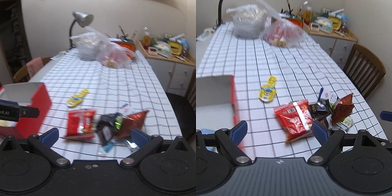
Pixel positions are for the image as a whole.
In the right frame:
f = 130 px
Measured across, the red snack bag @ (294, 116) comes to 81 millimetres.
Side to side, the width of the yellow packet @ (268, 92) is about 51 millimetres.
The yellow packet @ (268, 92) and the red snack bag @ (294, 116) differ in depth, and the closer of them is the red snack bag.
